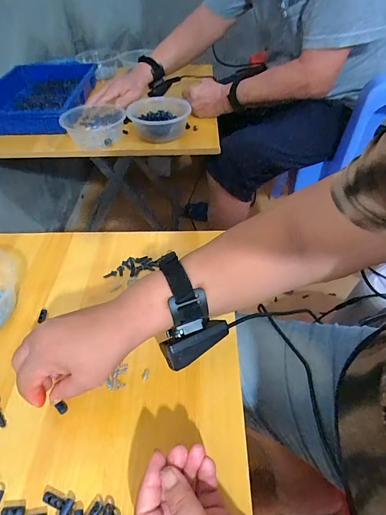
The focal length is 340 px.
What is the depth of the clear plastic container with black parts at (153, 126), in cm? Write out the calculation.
Endpoints: (126, 114), (190, 114)
True size ≈ 14.4 cm
Size in pixels = 190 − 126 = 64 px
Depth = focal length × true size ÷ size in pixels = 340 × 14.4 ÷ 64 = 76.5 cm
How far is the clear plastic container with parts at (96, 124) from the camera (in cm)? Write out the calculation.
Endpoints: (59, 124), (123, 124)
True size ≈ 14.4 cm
Size in pixels = 123 − 59 = 64 px
Depth = focal length × true size ÷ size in pixels = 340 × 14.4 ÷ 64 = 76.5 cm
